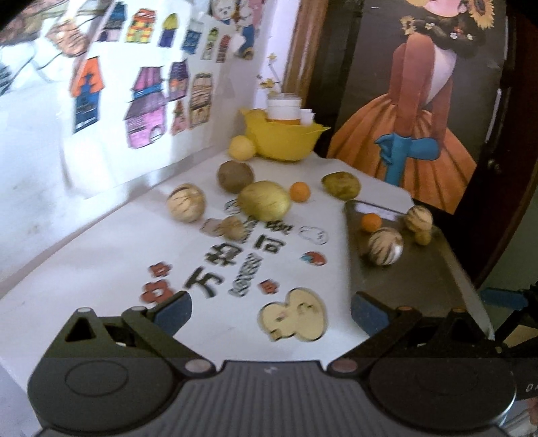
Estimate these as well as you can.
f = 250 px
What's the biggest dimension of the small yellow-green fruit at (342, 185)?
7.2 cm

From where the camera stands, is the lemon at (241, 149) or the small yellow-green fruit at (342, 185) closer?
the small yellow-green fruit

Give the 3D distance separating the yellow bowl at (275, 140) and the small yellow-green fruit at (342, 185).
18.7 cm

